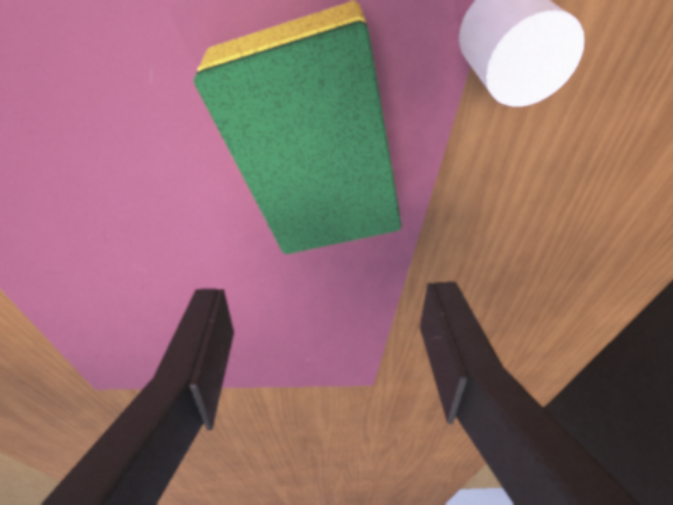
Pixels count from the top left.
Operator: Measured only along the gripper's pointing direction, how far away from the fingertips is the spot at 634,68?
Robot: 0.106 m.
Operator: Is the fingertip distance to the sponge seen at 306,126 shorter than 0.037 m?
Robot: No.
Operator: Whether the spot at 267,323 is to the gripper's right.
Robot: No.
